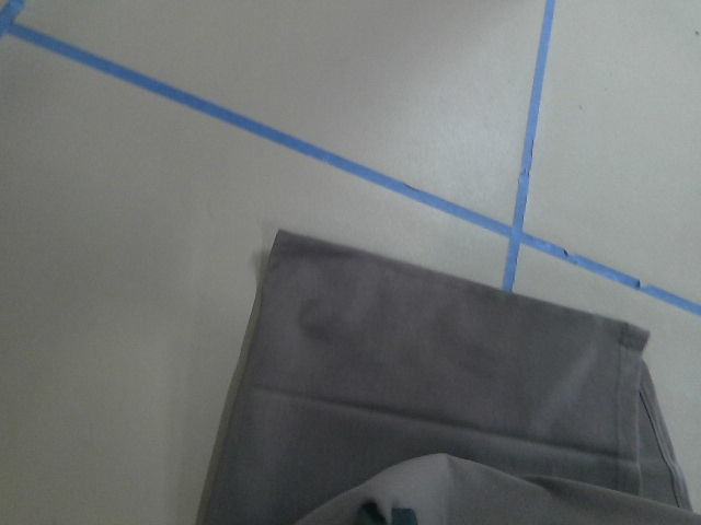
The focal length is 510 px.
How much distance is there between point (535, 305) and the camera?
407 millimetres

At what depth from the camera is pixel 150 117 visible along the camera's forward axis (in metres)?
0.353

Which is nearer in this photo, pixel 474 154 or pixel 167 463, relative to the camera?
pixel 167 463

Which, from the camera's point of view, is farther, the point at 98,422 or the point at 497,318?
the point at 497,318

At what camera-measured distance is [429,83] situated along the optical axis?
1.419ft

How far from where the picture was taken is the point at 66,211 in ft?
1.054

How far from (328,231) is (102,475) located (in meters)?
0.208

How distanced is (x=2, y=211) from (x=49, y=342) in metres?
0.087

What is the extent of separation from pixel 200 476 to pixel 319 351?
0.343 ft

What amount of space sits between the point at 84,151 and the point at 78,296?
0.097m

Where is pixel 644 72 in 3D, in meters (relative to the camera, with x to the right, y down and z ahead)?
(0.301, -0.198, 0.521)

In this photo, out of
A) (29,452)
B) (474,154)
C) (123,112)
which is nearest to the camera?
(29,452)

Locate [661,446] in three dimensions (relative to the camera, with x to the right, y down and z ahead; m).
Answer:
(0.249, 0.146, 0.408)

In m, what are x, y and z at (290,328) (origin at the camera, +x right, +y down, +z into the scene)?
(-0.041, 0.043, 0.344)

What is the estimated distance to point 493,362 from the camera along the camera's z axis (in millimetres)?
383

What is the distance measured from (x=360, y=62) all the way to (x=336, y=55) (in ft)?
0.068

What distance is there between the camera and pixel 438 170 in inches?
16.26

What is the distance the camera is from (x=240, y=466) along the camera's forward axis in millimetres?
313

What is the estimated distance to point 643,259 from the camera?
0.455m

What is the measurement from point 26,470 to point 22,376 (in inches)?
2.05

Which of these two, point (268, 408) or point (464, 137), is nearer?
point (268, 408)

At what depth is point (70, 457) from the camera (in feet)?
0.947

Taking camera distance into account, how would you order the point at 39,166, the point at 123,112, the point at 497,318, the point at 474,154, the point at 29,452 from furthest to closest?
the point at 474,154 > the point at 497,318 > the point at 123,112 > the point at 39,166 > the point at 29,452
